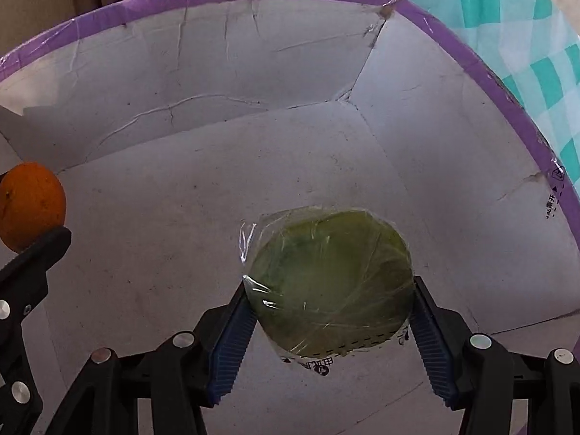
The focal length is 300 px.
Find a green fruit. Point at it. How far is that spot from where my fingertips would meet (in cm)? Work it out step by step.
Where the fingertips would meet: pixel (335, 291), depth ≈ 12.9 cm
Green fruit: pixel (329, 286), depth ≈ 9.8 cm
Ahead = object depth − fingertip depth = 9.8 − 12.9 = -3.1 cm
Right of the fingertips ≈ -0.2 cm
Down from the fingertips ≈ -1.1 cm
Straight-line distance = √(ahead² + right² + down²) = √((-3.1)² + (-0.2)² + (-1.1)²) = 3.3 cm
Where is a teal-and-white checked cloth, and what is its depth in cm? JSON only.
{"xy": [479, 3], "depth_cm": 19.3}
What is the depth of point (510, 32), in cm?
22.0
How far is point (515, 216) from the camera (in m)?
0.166
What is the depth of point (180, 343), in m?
0.072
